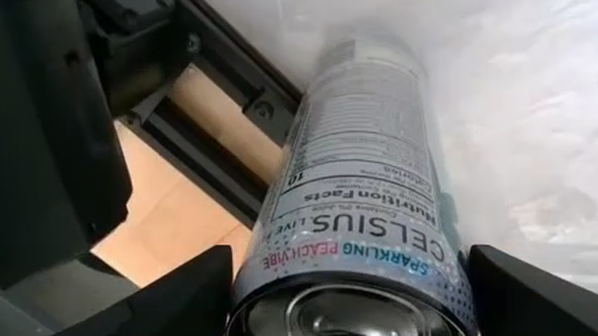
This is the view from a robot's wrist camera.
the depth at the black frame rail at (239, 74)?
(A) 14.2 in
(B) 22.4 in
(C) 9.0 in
C
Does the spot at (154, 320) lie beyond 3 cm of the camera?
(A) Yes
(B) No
A
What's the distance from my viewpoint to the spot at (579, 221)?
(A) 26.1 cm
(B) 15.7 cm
A
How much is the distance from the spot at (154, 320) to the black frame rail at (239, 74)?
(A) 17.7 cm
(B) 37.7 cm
A
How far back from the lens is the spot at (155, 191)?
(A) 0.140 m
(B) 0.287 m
B
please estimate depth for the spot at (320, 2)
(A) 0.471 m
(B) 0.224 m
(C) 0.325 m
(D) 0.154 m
B
